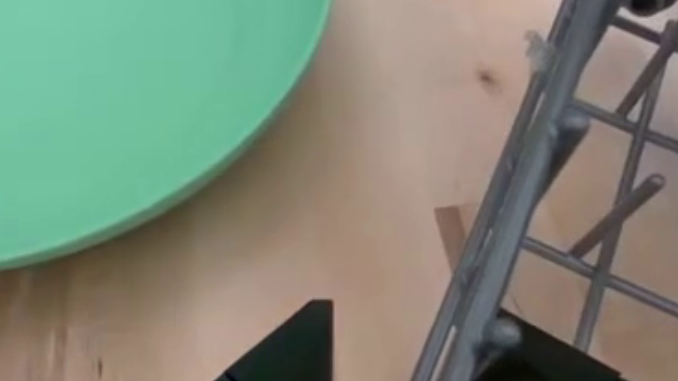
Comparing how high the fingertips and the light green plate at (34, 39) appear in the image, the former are lower.
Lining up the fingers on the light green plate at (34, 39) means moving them 14.8 centimetres left and 3.7 centimetres up.
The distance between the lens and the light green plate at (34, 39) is 26.0 centimetres.
